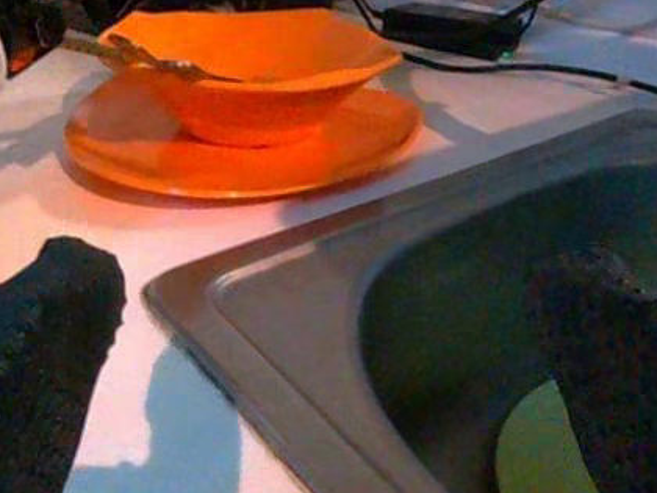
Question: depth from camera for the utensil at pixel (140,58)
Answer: 0.312 metres

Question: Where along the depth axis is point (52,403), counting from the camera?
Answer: 0.075 metres

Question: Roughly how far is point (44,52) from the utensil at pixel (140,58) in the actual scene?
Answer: 0.081 metres

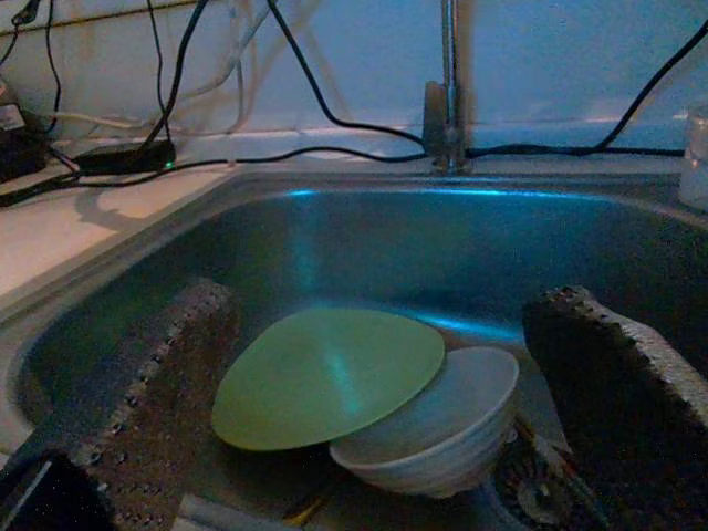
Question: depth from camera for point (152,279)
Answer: 0.400 metres

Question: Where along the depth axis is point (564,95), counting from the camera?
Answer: 0.449 metres

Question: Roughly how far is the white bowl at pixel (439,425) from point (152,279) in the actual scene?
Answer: 0.278 metres

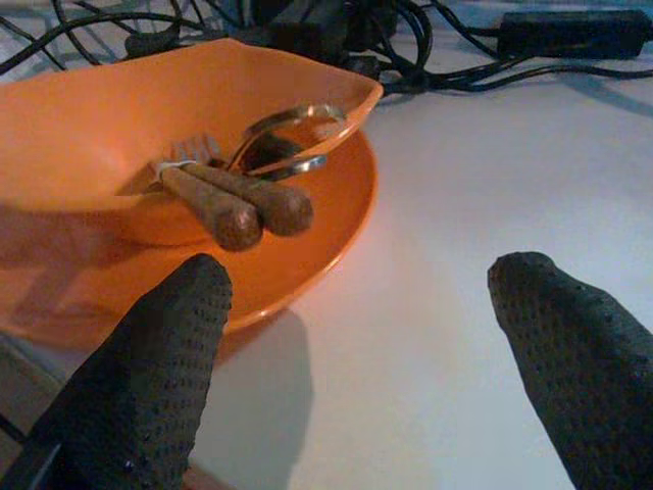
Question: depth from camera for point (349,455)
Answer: 0.135 metres

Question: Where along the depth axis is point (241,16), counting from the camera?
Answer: 0.517 metres

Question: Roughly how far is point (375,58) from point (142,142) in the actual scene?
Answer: 0.199 metres

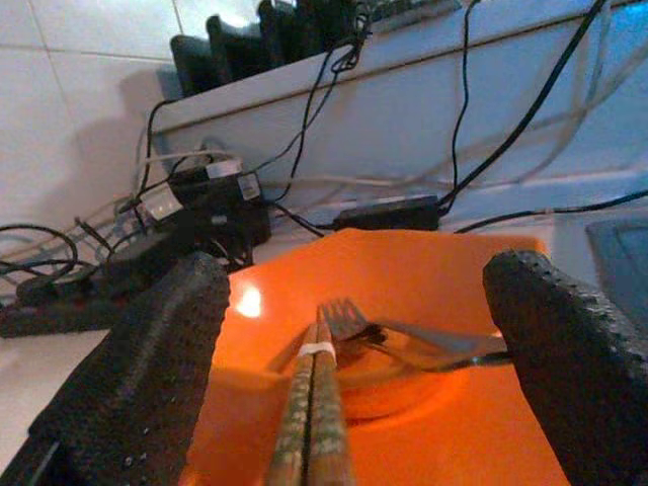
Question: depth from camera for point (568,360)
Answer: 0.068 metres

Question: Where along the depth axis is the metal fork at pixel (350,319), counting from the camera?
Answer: 0.259 metres

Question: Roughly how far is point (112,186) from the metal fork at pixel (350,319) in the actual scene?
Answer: 0.552 metres

